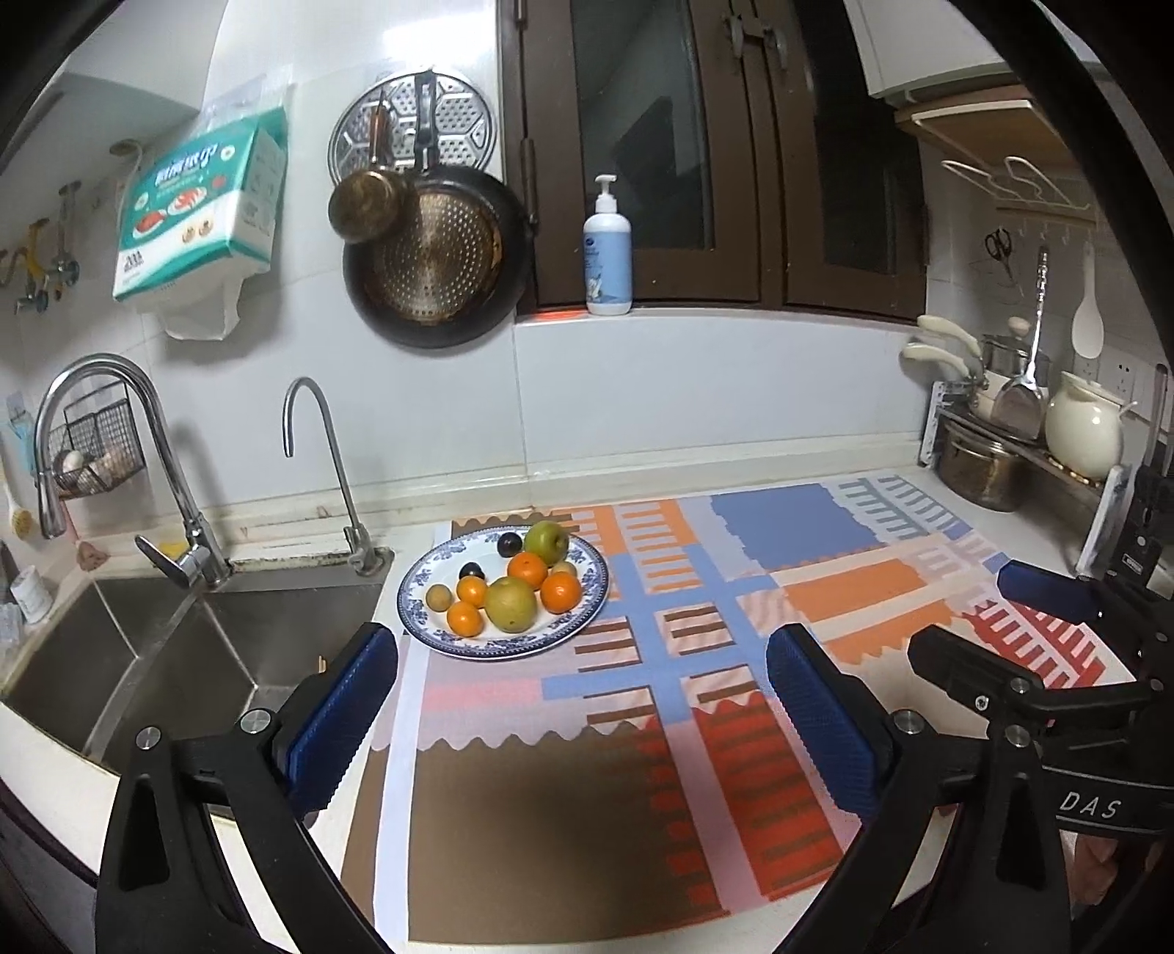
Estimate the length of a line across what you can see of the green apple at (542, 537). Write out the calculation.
Real size ≈ 4.8 cm
Edge pixels: (530, 529), (566, 554)
Apparent size = √((566 - 530)² + (554 - 529)²) = 44 px
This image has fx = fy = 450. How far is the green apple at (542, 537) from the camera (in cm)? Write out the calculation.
Depth = focal length · real size / apparent size = 450 · 4.8 / 44 = 49.1 cm
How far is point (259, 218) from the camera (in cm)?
34.5
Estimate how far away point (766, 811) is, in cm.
22.7
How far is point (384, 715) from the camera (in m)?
0.315
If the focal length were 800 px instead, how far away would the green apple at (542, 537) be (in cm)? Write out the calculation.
Depth = focal length · real size / apparent size = 800 · 4.8 / 44 = 87.3 cm
